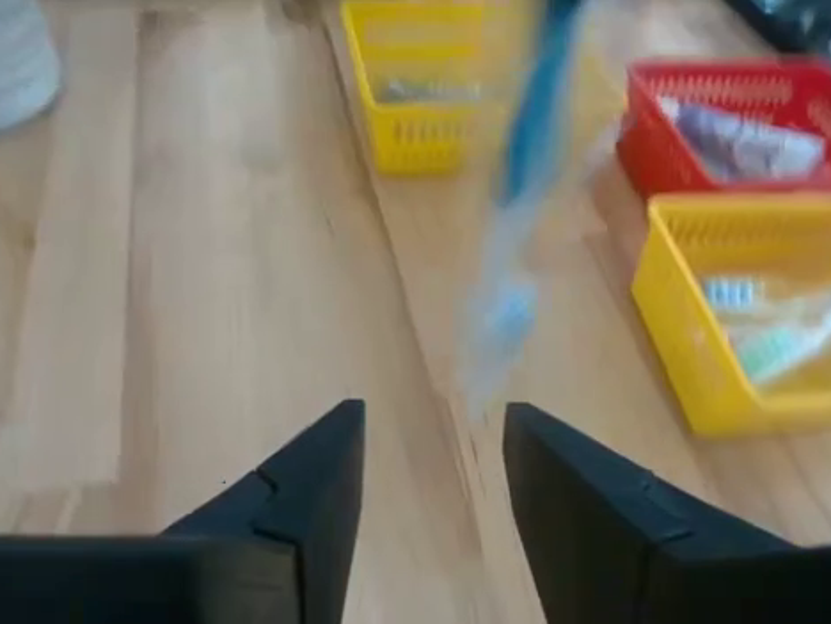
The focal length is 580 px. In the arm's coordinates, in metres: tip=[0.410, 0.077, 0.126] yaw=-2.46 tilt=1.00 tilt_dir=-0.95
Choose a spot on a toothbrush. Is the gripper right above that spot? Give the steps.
Toothbrush: at (780, 347)
Spot straight below the gripper: (385, 586)
Error right in the image: about 0.174 m
Error up in the image: about 0.093 m
Image right, in the arm's axes = (cos(yaw), sin(yaw)) = (cos(-2.46), sin(-2.46)) = (-0.777, -0.630)
Image up, in the arm's axes = (-sin(yaw), cos(yaw)) = (0.630, -0.777)
Move = error right * image right + error up * image up = 0.174 * (-0.777, -0.630) + 0.093 * (0.630, -0.777) = (-0.077, -0.182) m
New position = tip + move = (0.410, 0.077) + (-0.077, -0.182) = (0.333, -0.105) m
Distance to move = sqrt((-0.077)^2 + (-0.182)^2) = 0.198 m
Lined up (within 0.02 m)? 0.198 >= 0.02, so no
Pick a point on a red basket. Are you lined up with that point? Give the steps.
Red basket: at (789, 91)
Spot straight below the gripper: (385, 586)
Error right in the image: about 0.269 m
Error up in the image: about 0.307 m
Image right, in the arm's axes = (cos(yaw), sin(yaw)) = (cos(-2.46), sin(-2.46)) = (-0.777, -0.630)
Image up, in the arm's axes = (-sin(yaw), cos(yaw)) = (0.630, -0.777)
Move = error right * image right + error up * image up = 0.269 * (-0.777, -0.630) + 0.307 * (0.630, -0.777) = (-0.016, -0.408) m
New position = tip + move = (0.410, 0.077) + (-0.016, -0.408) = (0.394, -0.331) m
Distance to move = sqrt((-0.016)^2 + (-0.408)^2) = 0.408 m
Lined up (within 0.02 m)? 0.408 >= 0.02, so no
